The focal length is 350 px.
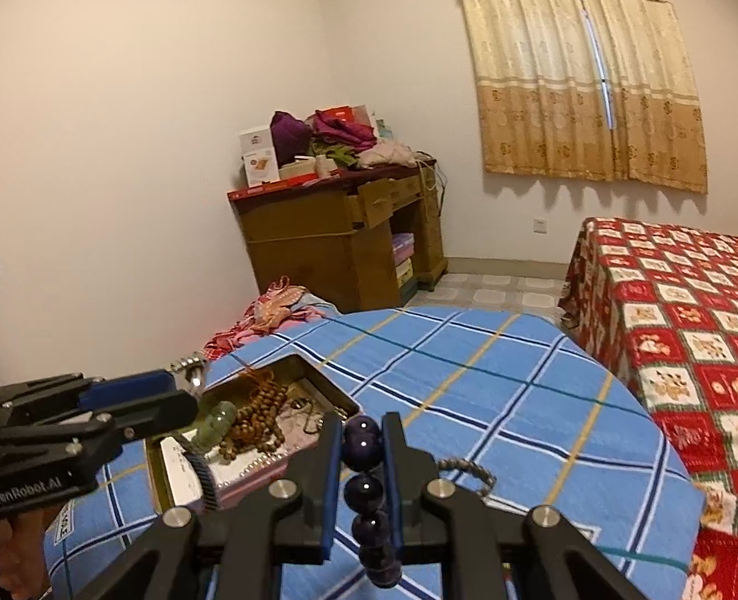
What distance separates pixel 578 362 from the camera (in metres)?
0.34

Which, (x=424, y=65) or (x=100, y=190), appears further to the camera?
(x=424, y=65)

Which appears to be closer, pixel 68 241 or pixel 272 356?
pixel 272 356

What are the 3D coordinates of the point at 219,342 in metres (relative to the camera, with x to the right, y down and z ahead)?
(-0.605, 0.161, 1.302)

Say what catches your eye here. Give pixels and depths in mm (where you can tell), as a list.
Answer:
- dark bead bracelet (368, 492)
- small bracelet (472, 472)
- open box (255, 435): 312 mm
- blue checked tablecloth (508, 401): 309 mm

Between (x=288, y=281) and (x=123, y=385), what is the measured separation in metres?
1.28

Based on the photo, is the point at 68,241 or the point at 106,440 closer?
the point at 106,440

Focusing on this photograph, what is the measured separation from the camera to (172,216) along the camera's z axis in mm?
1162

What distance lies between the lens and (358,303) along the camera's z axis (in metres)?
1.39

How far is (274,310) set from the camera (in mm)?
1283

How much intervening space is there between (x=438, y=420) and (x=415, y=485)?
249mm

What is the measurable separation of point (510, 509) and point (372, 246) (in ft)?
4.10

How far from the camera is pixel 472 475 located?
0.805 feet

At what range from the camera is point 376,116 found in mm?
2091

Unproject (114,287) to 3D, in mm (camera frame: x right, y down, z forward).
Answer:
(-882, -66, 968)

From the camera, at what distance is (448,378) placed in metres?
0.36

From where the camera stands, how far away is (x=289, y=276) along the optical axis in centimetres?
149.0

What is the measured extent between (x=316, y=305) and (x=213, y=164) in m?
0.77
